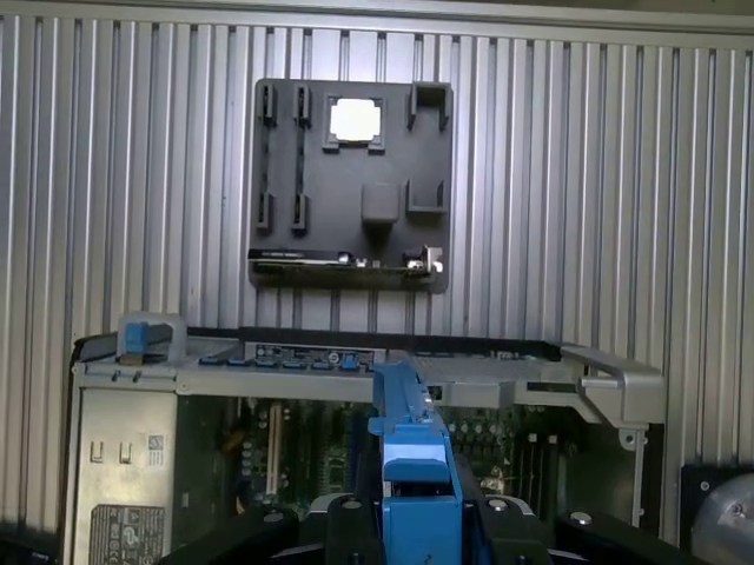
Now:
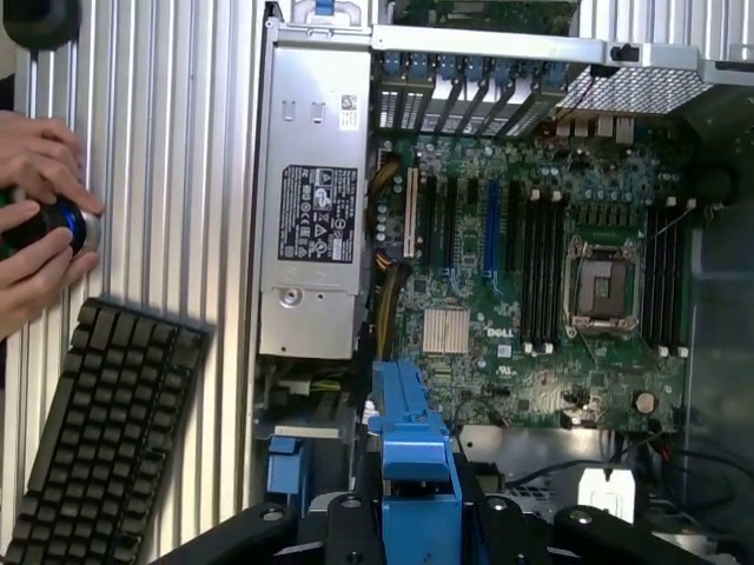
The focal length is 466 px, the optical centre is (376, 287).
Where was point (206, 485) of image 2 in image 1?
out of view
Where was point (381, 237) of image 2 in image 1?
[246, 471]
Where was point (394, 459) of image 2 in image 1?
moved
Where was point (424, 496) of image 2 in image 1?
on the gripper
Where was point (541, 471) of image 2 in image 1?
out of view
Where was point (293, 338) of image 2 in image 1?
out of view
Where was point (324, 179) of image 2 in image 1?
[132, 518]
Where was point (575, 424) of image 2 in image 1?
out of view
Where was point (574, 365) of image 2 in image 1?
out of view
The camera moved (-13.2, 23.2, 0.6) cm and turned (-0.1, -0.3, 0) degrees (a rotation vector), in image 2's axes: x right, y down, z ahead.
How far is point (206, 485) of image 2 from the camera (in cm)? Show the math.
Same point in image 1: out of view, so can't triangulate
Depth by eye: about 48.1 cm
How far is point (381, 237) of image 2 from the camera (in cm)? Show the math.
Same point in image 1: (246, 471)
Lens distortion: small
Corrected for the turn = (246, 471) rotated by (0.1, 0.3, 0) degrees = (249, 470)
Shift in y = 470 - 237 = 233 px
Pixels from centre = 470 - 287 = 183 px
Depth = (focal length * move down - pixels from centre * move ahead) / shift = (466 * 23.2 - 183 * 0.6) / 233 = (10811.2 - 109.8) / 233 = 10701.4 / 233 = 45.9 cm
